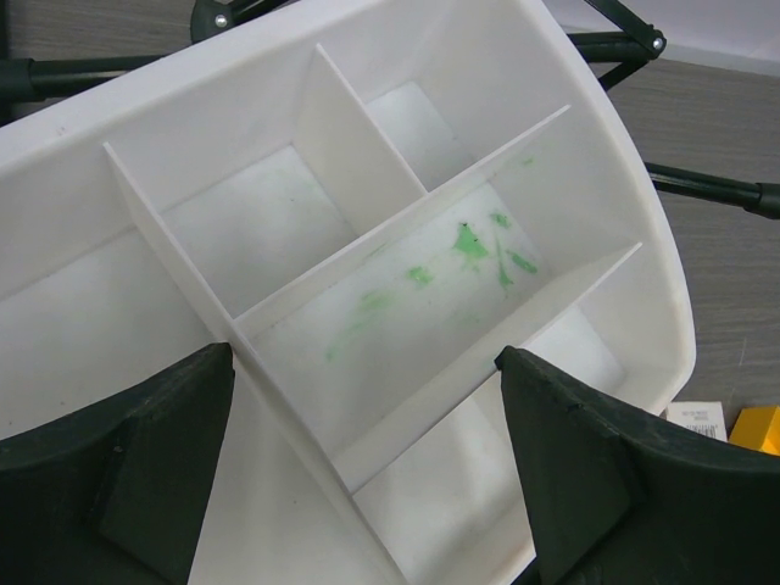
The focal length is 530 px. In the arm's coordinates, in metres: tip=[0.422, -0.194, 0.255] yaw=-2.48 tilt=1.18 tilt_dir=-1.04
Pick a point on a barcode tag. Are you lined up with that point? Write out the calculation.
Barcode tag: at (695, 414)
Going straight down, the gripper lands at: (342, 372)
Offset right in the image ≈ 0.319 m
Offset up in the image ≈ -0.001 m
Image right, in the arm's axes = (cos(yaw), sin(yaw)) = (cos(-2.48), sin(-2.48)) = (-0.789, -0.614)
Image up, in the arm's axes = (-sin(yaw), cos(yaw)) = (0.614, -0.789)
Move = offset right · image right + offset up · image up = 0.319 · (-0.789, -0.614) + (-0.001) · (0.614, -0.789) = (-0.252, -0.195) m
Goal = tip + move = (0.422, -0.194) + (-0.252, -0.195) = (0.170, -0.389) m
Distance to move = √((-0.252)² + (-0.195)²) = 0.319 m
Lined up (within 0.02 m)? 0.319 ≥ 0.02, so no
